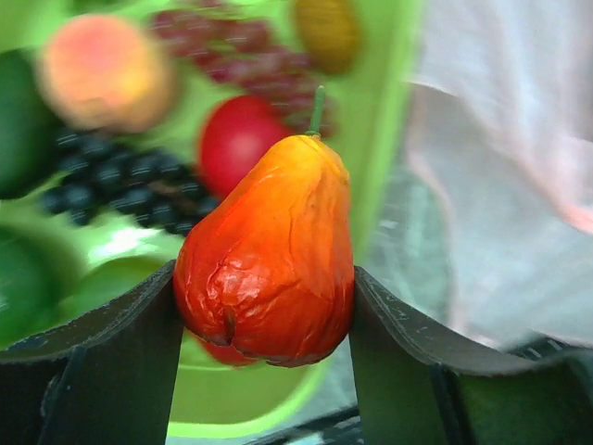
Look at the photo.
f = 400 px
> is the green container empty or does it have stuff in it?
It has several pieces of fruit in it.
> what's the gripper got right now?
It's holding a red-orange fruit with a short green stem.
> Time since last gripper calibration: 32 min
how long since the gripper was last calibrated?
32 min
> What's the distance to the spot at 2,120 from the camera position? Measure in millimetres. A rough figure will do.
The camera is 236 mm from the spot at 2,120.
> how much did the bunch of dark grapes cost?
can't tell from the photo
